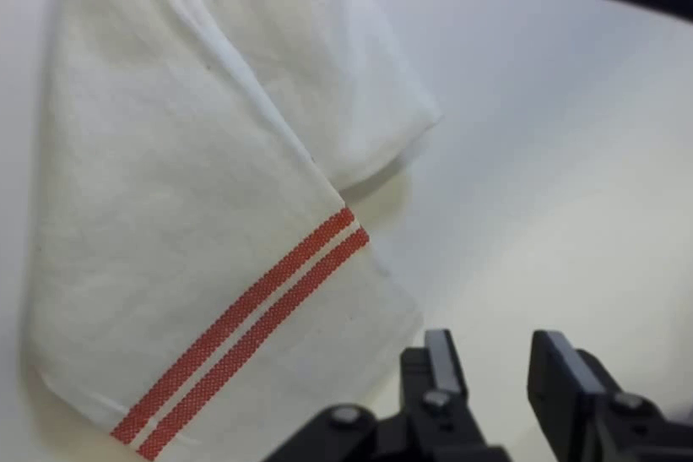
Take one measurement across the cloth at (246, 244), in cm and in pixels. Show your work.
Real span ≈ 14.5 cm
Edge pixels: (35, 229), (372, 254)
Span in pixels = √((372 - 35)² + (254 - 229)²) = 338 px
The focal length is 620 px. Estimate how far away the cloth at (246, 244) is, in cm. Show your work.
Distance from the camera = focal length × real span / span in pixels = 620 × 14.5 / 338 = 26.6 cm
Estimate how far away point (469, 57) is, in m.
0.311
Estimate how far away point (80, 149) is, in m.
0.244
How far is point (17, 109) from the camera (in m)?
0.233
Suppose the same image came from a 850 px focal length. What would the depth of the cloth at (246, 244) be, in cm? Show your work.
Distance from the camera = focal length × real span / span in pixels = 850 × 14.5 / 338 = 36.5 cm
